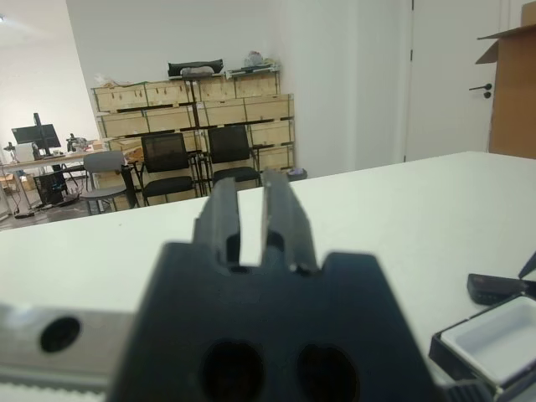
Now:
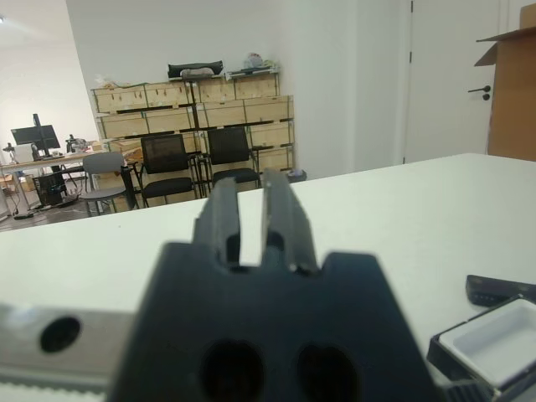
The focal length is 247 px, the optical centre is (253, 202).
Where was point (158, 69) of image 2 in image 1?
[158, 68]
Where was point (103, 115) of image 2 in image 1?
[103, 114]
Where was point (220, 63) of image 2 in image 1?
[220, 61]
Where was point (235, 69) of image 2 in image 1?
[236, 67]
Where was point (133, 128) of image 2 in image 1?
[133, 127]
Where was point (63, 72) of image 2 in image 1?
[63, 71]
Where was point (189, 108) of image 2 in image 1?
[190, 107]
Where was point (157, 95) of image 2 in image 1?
[157, 94]
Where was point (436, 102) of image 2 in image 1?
[437, 100]
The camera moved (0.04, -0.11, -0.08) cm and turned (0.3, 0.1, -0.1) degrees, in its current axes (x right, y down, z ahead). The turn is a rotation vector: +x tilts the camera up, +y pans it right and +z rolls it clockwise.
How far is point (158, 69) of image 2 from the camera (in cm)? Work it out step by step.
Same point in image 1: (158, 68)
Lens distortion: small
Without the rotation = (158, 68) rotated by (-0.3, -0.1, 0.1) degrees = (158, 69)
Parallax in x = 158 - 158 = 0 px, too small to triangulate
Depth by eye ~ 284.9 cm
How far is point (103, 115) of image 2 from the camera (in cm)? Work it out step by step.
Same point in image 1: (103, 114)
Lens distortion: small
Without the rotation = (103, 114) rotated by (-0.3, -0.1, 0.1) degrees = (103, 115)
Parallax in x = 103 - 103 = 0 px, too small to triangulate
Depth by eye ~ 284.0 cm
